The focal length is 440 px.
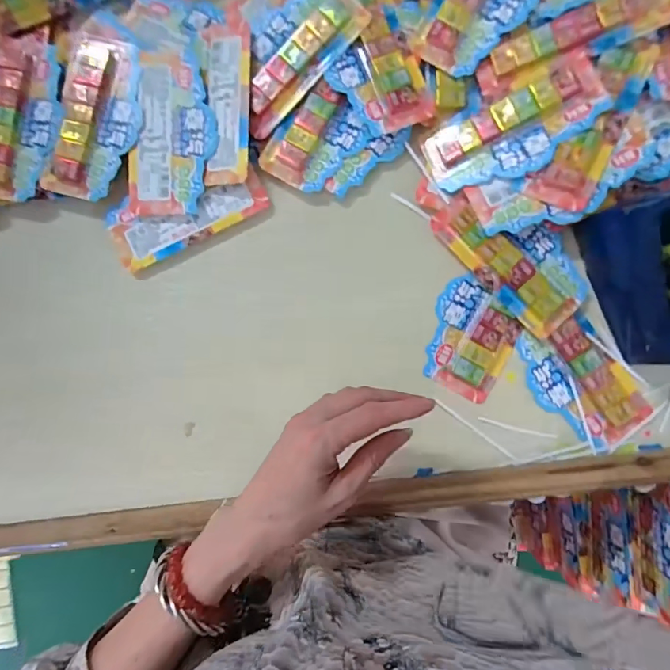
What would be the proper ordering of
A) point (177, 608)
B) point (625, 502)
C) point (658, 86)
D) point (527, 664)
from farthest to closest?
point (625, 502), point (658, 86), point (177, 608), point (527, 664)

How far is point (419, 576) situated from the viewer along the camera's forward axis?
340 millimetres

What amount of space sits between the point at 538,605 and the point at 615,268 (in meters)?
0.28

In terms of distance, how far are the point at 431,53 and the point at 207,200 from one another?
0.786 feet

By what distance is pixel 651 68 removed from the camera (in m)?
0.36

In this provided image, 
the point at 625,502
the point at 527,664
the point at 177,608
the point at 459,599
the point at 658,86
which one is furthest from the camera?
the point at 625,502

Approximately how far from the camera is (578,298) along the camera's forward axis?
0.39 m

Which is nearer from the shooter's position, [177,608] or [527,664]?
[527,664]

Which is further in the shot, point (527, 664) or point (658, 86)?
point (658, 86)

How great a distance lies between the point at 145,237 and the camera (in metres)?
0.41

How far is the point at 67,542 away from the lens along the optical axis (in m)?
0.40

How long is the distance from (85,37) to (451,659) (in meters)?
0.54

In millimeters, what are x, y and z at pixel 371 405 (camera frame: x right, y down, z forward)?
(23, 45, 280)

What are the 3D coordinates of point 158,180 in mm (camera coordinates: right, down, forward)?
(-158, -139, 400)

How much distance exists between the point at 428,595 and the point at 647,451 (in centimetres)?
23.7

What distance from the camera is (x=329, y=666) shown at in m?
0.21

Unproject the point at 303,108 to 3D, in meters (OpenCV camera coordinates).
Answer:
(-0.028, -0.206, 0.404)

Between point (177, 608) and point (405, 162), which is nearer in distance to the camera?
point (177, 608)

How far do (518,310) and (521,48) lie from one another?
0.22 m

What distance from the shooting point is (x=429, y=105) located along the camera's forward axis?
39.4 centimetres

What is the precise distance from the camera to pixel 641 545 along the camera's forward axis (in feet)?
1.57

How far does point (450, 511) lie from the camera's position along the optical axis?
42.6 cm

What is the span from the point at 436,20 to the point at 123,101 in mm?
286
